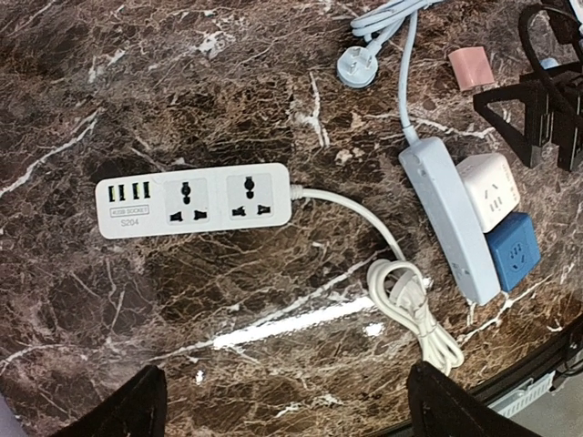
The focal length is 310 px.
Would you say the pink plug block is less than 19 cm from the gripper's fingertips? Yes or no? no
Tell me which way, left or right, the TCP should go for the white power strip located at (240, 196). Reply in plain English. I'd say left.
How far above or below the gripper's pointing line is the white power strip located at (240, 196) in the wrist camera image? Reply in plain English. Go 0.7 cm up.
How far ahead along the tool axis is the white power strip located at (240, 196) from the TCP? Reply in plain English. That'd be 16.1 cm.
